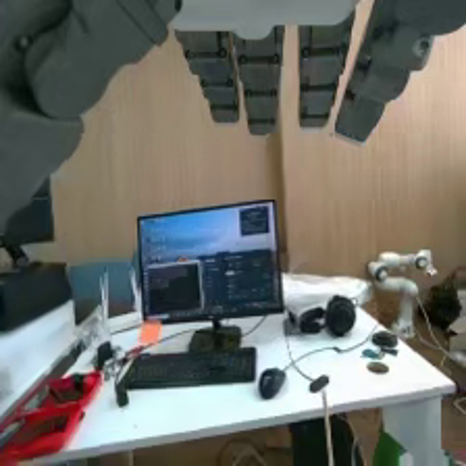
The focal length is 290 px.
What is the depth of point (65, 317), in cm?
126.2
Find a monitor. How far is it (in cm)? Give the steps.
Pixel: (211, 261)
Opposite edges: (140, 266), (277, 256)
Size in the image = √((277 − 140)² + (266 − 256)²) = 137 px
Actual size ≈ 53.1 cm
Depth = focal length × actual size ÷ size in the image = 290 × 53.1 ÷ 137 = 112.4 cm
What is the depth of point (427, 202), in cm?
271.0
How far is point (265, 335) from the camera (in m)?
1.107
